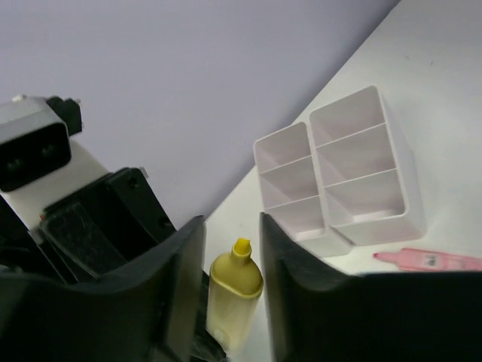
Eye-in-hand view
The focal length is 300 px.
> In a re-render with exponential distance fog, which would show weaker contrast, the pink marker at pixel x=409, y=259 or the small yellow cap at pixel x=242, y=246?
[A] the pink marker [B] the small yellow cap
[A]
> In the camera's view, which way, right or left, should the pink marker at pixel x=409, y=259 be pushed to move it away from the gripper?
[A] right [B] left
[A]
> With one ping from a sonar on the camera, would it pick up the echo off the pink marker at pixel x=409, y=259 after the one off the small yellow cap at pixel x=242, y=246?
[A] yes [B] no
[A]
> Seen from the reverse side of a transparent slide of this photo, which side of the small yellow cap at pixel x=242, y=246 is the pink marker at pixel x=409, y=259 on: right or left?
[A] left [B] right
[A]
